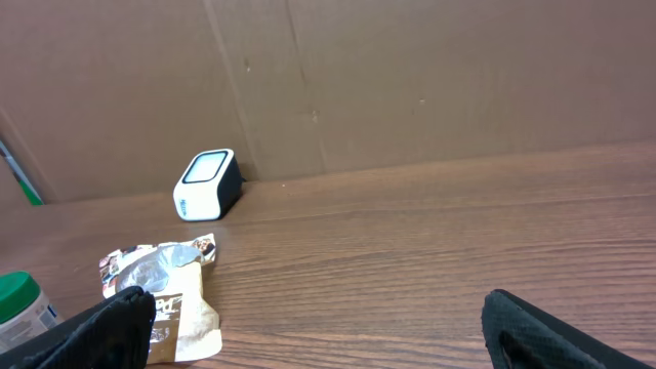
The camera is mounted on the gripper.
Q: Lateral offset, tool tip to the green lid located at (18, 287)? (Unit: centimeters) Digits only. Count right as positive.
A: -32.2
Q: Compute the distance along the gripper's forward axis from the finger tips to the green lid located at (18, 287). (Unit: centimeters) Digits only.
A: 19.4
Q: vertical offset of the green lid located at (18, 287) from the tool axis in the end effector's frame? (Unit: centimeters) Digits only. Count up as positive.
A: -17.2
